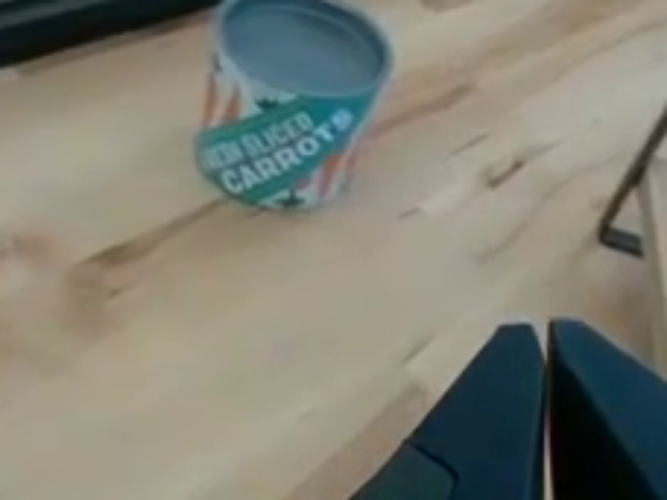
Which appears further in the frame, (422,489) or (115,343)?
(115,343)

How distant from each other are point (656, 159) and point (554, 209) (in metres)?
0.052

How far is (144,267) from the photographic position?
0.330 m

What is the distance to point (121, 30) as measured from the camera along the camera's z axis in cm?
40.7

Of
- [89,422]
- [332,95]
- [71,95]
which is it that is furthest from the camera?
[71,95]

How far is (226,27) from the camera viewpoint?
1.121 ft

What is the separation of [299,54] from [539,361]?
0.269 meters

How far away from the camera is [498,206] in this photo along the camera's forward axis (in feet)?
1.291

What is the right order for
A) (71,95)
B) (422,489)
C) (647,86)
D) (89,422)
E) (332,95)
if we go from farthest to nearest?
(647,86) > (71,95) > (332,95) > (89,422) > (422,489)

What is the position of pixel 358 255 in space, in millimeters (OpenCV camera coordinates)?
(10, 2, 356)

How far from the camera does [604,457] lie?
0.076m

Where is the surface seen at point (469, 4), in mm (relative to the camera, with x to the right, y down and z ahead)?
(73, -131, 494)

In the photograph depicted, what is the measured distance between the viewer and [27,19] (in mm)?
377

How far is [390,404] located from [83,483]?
0.318 feet

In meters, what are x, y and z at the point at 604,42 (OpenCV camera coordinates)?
(0.149, -0.114, 0.503)

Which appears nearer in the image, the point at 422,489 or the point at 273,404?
the point at 422,489

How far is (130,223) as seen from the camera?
0.341 meters

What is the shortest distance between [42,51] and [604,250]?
241mm

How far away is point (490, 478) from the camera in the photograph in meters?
0.068

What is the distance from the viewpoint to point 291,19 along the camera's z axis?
1.169 ft

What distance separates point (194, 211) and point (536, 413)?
0.282m

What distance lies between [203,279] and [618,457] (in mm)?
269

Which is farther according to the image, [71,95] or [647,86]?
[647,86]
